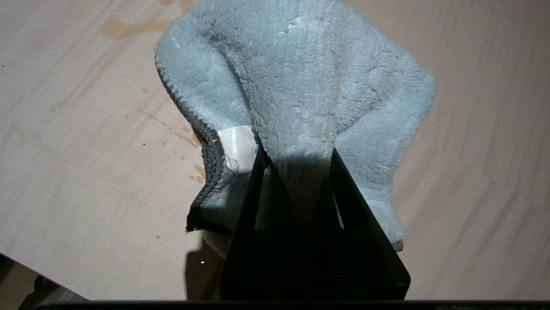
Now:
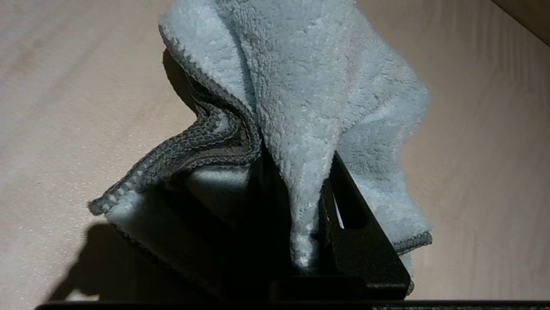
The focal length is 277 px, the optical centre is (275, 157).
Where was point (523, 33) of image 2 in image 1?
out of view
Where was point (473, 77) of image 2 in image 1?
out of view
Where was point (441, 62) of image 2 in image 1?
out of view
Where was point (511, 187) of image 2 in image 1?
out of view
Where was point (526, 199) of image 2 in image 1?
out of view
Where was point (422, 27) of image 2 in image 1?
out of view
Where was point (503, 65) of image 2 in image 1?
out of view
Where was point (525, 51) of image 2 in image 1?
out of view
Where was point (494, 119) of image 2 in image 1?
out of view
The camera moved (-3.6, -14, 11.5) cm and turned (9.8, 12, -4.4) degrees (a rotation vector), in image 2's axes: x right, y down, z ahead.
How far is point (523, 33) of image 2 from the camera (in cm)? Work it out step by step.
In image 1: out of view, so can't triangulate
Depth by eye ~ 22.7 cm
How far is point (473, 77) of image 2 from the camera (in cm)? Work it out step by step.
In image 1: out of view, so can't triangulate
Depth by eye ~ 19.4 cm
